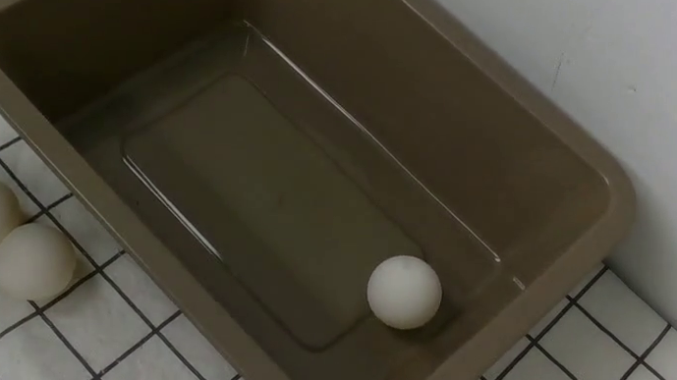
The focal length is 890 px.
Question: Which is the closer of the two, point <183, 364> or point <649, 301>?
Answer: That's point <183, 364>.

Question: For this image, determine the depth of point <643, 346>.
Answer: That's 529 mm.

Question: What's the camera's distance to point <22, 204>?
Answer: About 490 mm from the camera.

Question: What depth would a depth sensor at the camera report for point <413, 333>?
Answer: About 499 mm.

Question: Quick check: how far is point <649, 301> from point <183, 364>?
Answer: roughly 281 mm

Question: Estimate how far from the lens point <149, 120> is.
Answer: Looks like 541 mm.

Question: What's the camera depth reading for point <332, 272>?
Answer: 511 mm from the camera.

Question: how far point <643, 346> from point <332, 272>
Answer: Around 184 mm, point to point.

